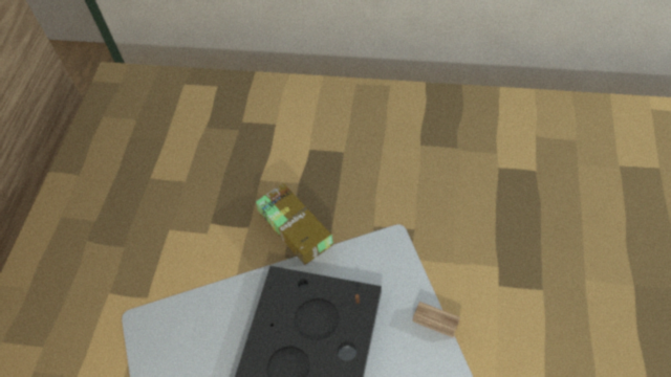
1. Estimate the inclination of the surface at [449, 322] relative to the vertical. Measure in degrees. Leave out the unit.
90
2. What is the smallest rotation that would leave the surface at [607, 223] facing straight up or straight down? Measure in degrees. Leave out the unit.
0
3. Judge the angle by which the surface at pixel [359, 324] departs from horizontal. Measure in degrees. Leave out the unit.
0
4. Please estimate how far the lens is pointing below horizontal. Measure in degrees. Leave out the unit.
56
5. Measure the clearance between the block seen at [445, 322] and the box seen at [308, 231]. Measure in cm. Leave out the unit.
14
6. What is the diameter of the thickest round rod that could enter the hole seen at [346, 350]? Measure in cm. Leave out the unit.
2
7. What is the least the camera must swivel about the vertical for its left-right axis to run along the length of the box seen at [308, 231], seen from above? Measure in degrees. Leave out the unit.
52
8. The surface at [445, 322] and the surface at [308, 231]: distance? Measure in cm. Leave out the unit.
20
